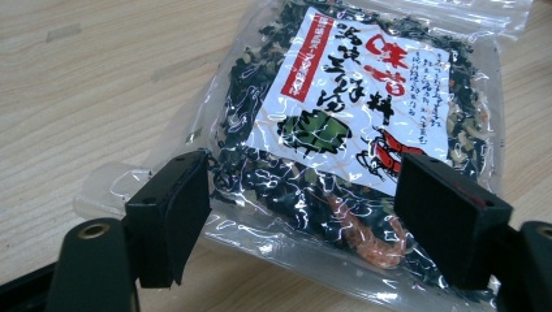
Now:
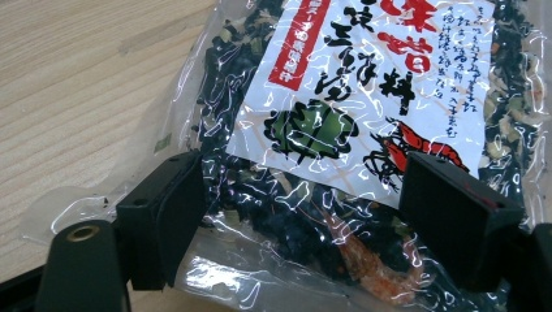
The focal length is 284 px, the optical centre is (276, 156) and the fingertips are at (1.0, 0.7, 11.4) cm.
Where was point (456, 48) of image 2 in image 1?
[423, 81]
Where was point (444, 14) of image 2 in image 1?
[413, 57]
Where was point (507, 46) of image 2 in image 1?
[460, 82]
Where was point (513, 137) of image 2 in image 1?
[469, 146]
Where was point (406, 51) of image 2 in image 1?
[386, 80]
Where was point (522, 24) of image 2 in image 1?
[470, 68]
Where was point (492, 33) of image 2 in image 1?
[449, 72]
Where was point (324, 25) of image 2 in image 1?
[323, 57]
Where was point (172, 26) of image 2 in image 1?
[195, 61]
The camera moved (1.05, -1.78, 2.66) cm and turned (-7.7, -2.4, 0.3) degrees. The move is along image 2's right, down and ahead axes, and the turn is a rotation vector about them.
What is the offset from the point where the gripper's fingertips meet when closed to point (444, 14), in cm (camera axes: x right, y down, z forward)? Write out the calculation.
In image 1: (413, 57)
Lens distortion: small
With the camera's turn undone = (413, 57) rotated by (7.7, 2.4, -0.3) degrees = (436, 8)
Disparity in x = 436 - 444 = -8 px, too small to triangulate
Depth by eye ≈ 13.8 cm
Right of the camera ≈ 8.3 cm
Down from the camera ≈ -7.0 cm
From the fingertips = (right, down, depth) - fingertips = (8.3, -7.0, 13.8) - (1.0, 0.7, 11.4) = (7.3, -7.7, 2.4) cm
Would the fingertips close on that exact spot? no
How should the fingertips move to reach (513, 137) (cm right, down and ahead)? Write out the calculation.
In image 1: (469, 146)
Lens distortion: small
With the camera's turn undone = (469, 146) rotated by (7.7, 2.4, -0.3) degrees = (490, 105)
Disparity in y = 105 - 137 = -32 px
Pixels from centre = 105 - 156 = -51 px
Depth = (focal length · move down - pixels from centre · move ahead) / disparity = (284 · (-1.78) - (-51) · 2.66) / (-32) = (-505.52 - (-135.66)) / (-32) = -369.86 / (-32) = 11.6 cm
Right of the camera = (x - centre x) · depth / focal length = (513 - 276) · 11.6 / 284 = 9.7 cm
Down from the camera = (y - centre y) · depth / focal length = (137 - 156) · 11.6 / 284 = -0.8 cm
From the fingertips = (right, down, depth) - fingertips = (9.7, -0.8, 11.6) - (1.0, 0.7, 11.4) = (8.7, -1.5, 0.2) cm
Would the fingertips close on that exact spot? no
